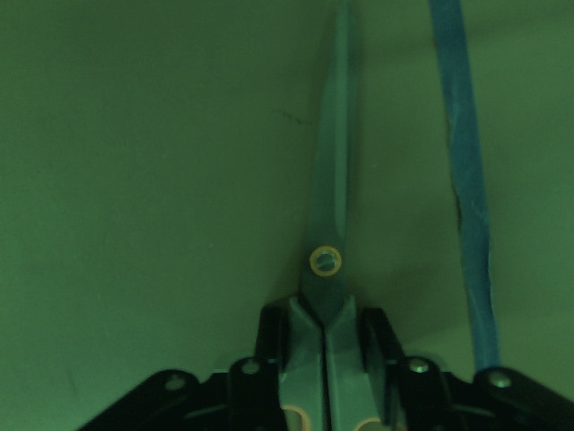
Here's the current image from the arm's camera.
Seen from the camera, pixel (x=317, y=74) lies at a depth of 0.143 m.
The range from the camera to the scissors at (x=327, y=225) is 0.151 m.
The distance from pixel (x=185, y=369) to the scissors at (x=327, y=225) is 0.082 m.
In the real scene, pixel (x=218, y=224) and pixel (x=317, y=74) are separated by 0.064 m, point to point.
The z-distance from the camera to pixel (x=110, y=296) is 0.158 m.
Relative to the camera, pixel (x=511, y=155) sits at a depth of 0.152 m.
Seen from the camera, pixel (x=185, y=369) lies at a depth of 0.166 m.
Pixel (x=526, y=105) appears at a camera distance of 0.148 m.
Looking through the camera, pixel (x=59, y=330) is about 0.160 m away.
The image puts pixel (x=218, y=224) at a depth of 0.153 m.
